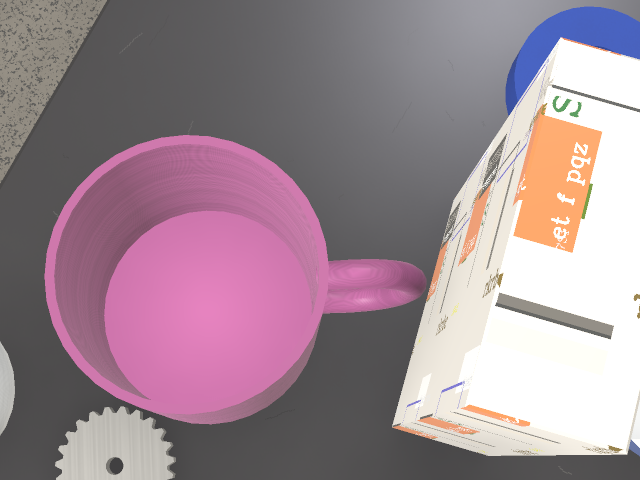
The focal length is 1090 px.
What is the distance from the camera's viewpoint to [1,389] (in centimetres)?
39.1

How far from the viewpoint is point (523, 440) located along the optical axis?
0.305 metres

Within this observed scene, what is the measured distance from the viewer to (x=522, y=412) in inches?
10.11

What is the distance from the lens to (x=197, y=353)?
0.433m

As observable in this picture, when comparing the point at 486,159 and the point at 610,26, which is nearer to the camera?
the point at 486,159

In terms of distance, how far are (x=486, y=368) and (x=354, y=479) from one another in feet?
0.603

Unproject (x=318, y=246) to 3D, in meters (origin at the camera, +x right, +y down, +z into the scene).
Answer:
(0.000, 0.002, 0.344)

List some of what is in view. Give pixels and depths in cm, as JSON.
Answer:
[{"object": "box", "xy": [540, 276], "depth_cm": 26.3}]

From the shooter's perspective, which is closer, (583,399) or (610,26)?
(583,399)

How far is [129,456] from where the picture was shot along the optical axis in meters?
0.419

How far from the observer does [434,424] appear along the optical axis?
346 millimetres

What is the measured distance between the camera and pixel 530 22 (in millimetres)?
469

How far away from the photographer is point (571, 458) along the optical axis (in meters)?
0.433

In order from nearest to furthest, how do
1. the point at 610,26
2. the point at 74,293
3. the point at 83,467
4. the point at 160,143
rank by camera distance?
the point at 160,143
the point at 74,293
the point at 83,467
the point at 610,26

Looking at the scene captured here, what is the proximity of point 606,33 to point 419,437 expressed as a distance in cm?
18.3

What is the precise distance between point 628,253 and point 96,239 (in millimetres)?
199

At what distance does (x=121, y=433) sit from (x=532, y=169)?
22.0 centimetres

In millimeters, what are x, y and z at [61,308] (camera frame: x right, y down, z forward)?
(-82, 22, 343)
